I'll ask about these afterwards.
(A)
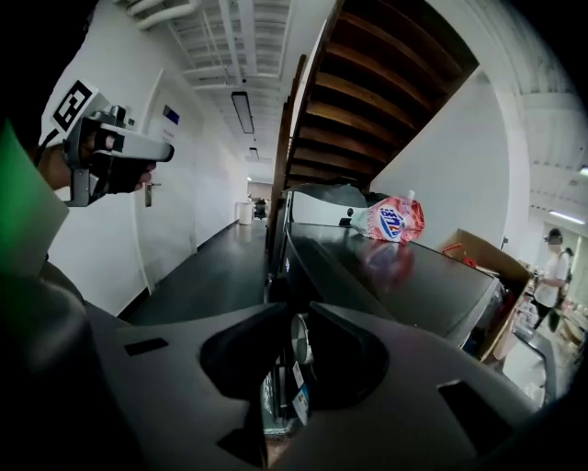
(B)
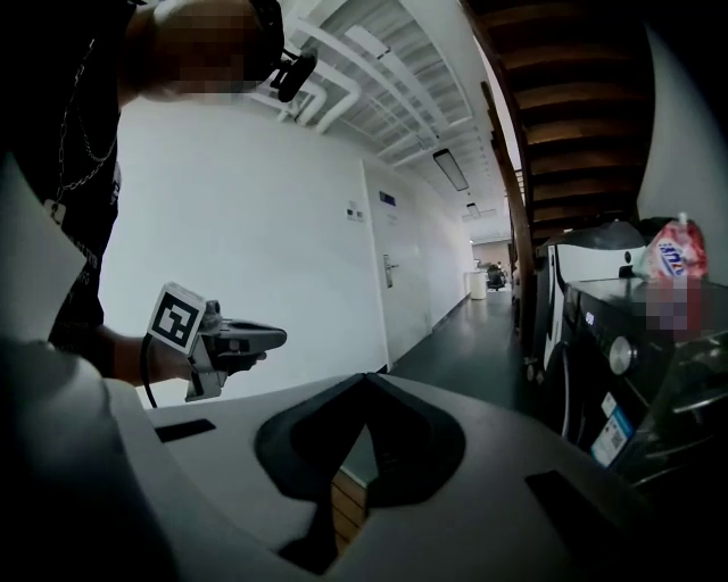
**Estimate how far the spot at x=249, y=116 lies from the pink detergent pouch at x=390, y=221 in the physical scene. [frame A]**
248 cm

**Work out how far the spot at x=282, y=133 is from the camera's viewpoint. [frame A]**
161 cm

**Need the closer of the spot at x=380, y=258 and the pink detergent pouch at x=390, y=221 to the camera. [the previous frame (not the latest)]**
the spot at x=380, y=258

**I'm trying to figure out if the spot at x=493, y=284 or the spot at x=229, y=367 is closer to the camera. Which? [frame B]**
the spot at x=229, y=367

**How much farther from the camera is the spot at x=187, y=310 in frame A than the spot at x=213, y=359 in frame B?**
72 cm

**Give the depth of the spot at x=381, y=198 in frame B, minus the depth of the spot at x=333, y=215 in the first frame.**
90 cm

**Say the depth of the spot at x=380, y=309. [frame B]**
155 cm

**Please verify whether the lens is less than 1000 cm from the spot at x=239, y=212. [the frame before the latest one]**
yes

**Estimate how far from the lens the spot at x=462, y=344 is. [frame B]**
185 cm

